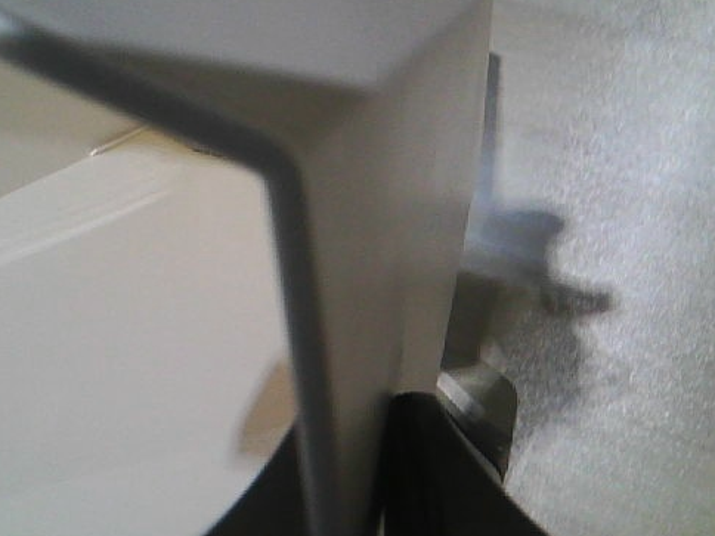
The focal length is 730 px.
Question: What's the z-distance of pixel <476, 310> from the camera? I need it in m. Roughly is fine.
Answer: 0.82 m

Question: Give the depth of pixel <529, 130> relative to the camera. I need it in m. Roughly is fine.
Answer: 0.79 m

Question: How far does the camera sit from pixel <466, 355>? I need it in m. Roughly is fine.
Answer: 0.82 m

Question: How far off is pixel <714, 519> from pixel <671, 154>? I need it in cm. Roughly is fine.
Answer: 37 cm

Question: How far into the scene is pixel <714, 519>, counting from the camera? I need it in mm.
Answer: 751 mm

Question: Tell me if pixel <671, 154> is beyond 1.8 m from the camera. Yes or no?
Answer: no

